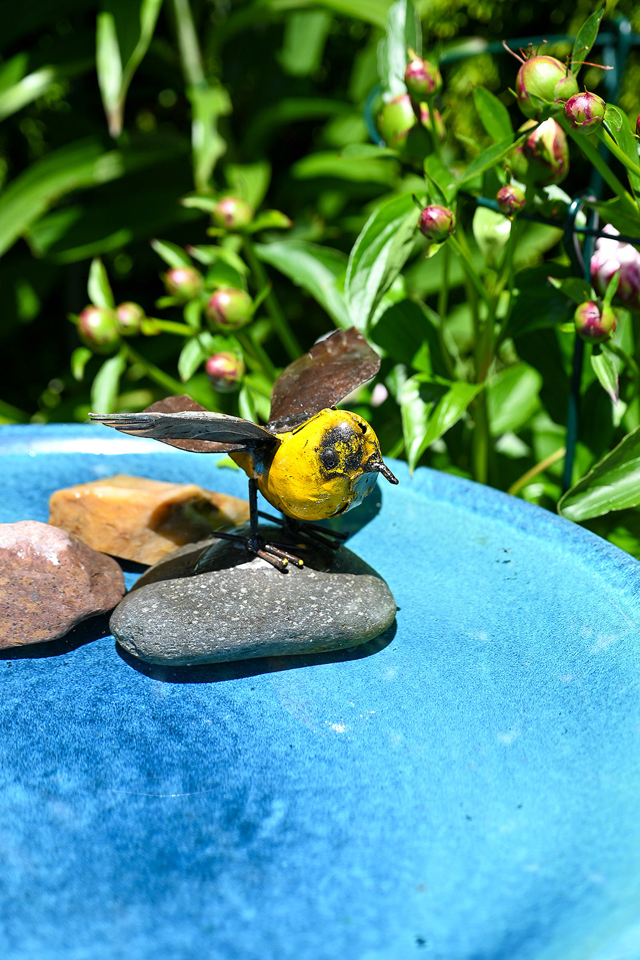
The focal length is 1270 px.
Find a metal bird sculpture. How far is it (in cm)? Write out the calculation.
Pixel: (291, 440)
Edge pixels: (95, 419), (374, 434)
Size in the image = sqrt((374 - 95)^2 + (434 - 419)^2) = 279 px
True size ≈ 10.7 cm
Depth = focal length * true size / size in the image = 1270 * 10.7 / 279 = 48.7 cm
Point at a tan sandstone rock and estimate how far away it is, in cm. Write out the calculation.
Pixel: (143, 515)
Edge pixels: (51, 514), (246, 515)
Size in the image = sqrt((246 - 51)^2 + (515 - 514)^2) = 195 px
True size ≈ 8.6 cm
Depth = focal length * true size / size in the image = 1270 * 8.6 / 195 = 56.0 cm
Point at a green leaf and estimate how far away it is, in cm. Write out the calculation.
Pixel: (379, 257)
Edge pixels: (351, 323), (405, 193)
Size in the image = sqrt((405 - 351)^2 + (323 - 193)^2) = 141 px
True size ≈ 6.3 cm
Depth = focal length * true size / size in the image = 1270 * 6.3 / 141 = 56.7 cm
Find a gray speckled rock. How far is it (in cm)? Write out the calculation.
Pixel: (250, 608)
Edge pixels: (112, 616), (393, 598)
Size in the image = sqrt((393 - 112)^2 + (616 - 598)^2) = 282 px
True size ≈ 10.8 cm
Depth = focal length * true size / size in the image = 1270 * 10.8 / 282 = 48.6 cm
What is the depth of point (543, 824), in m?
0.414
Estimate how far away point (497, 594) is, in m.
0.520
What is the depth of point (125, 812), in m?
0.431
